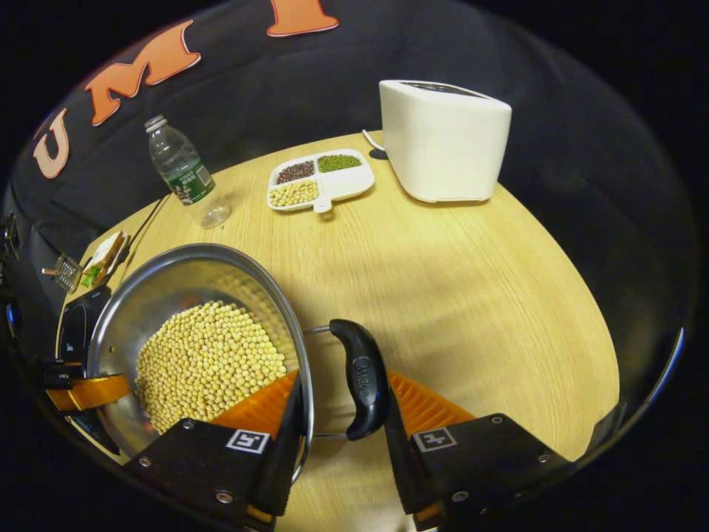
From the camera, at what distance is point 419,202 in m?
0.292

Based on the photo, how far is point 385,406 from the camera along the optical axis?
0.100 metres

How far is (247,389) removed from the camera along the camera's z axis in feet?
0.533

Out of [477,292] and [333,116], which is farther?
[333,116]

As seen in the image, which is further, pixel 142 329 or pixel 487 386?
pixel 142 329

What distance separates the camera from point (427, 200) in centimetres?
27.0

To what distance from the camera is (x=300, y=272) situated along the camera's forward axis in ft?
0.803

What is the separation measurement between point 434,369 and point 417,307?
0.210 feet

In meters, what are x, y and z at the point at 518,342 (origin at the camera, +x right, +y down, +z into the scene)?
(0.148, 0.075, 0.166)

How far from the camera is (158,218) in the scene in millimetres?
386

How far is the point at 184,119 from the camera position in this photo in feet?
1.140

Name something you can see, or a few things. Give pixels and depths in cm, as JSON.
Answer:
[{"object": "pot", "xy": [175, 289], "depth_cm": 20.3}]

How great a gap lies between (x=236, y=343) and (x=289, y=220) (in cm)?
18.7

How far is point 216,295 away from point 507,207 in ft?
1.241

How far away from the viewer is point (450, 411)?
0.082 meters

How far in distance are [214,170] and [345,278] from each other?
1.767 feet

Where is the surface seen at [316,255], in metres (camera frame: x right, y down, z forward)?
(-0.041, -0.013, 0.257)

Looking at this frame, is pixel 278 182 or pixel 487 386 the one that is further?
pixel 278 182
